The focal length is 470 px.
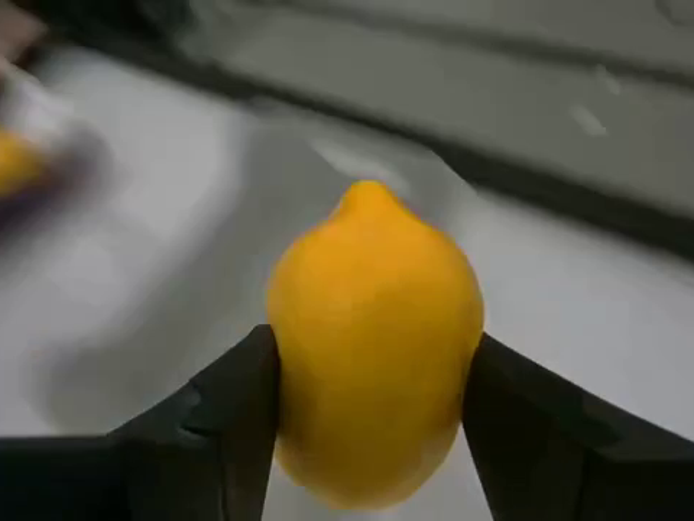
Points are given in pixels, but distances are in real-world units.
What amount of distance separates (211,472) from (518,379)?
5.2 cm

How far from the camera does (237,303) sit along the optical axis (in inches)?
12.04

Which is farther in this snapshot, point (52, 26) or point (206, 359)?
point (52, 26)

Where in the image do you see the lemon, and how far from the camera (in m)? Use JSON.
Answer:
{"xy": [370, 361], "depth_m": 0.085}

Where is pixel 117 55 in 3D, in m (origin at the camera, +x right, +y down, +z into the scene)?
(-0.246, -0.220, 0.493)

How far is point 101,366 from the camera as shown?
310 millimetres

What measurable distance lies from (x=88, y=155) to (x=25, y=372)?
0.683 feet

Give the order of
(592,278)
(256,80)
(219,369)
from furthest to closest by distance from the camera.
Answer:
(256,80) > (592,278) > (219,369)

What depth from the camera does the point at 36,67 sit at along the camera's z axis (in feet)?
1.677

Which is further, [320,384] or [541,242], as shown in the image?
[541,242]

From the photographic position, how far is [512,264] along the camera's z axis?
0.280 metres

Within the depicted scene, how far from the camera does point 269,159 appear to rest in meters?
0.370

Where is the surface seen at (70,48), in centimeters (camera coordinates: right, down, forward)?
(-31.5, -24.1, 51.9)

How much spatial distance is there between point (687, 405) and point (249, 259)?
25.9 cm

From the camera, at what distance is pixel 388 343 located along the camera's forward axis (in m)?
0.085

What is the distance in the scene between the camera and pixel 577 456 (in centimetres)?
6.3

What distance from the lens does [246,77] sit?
0.404 metres

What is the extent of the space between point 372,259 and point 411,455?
0.039 m
